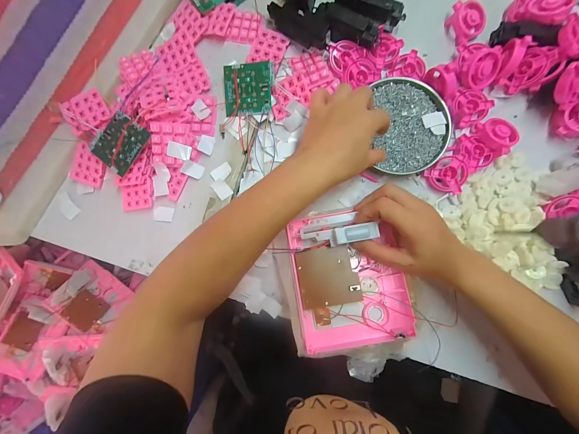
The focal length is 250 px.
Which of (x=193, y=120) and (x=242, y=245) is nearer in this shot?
(x=242, y=245)

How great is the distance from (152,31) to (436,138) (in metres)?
0.45

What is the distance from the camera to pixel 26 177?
0.36 metres

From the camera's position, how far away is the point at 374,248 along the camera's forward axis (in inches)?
11.61

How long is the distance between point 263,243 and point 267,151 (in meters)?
0.16

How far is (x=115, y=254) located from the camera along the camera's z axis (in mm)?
359

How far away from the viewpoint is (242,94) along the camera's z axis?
1.177ft

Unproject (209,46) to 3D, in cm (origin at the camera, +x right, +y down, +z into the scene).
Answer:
(-12.4, -26.5, 38.5)

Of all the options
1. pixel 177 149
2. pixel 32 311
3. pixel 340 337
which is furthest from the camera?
pixel 32 311

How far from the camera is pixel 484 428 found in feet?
2.55

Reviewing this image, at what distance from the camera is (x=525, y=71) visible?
0.34 meters

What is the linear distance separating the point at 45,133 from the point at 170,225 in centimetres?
22.7

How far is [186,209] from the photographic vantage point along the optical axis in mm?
360

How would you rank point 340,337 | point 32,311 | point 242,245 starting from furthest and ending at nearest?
point 32,311 > point 340,337 > point 242,245

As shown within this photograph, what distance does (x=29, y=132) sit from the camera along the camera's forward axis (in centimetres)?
36.8

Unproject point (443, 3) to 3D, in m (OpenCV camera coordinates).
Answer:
(0.263, -0.366, 0.425)

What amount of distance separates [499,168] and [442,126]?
0.10 meters

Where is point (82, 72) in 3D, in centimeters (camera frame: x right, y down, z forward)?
(-30.2, -21.1, 36.2)

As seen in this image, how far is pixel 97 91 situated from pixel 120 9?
141 mm

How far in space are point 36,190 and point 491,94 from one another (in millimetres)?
683

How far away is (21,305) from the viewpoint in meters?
0.59

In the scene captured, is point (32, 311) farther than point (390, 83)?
Yes
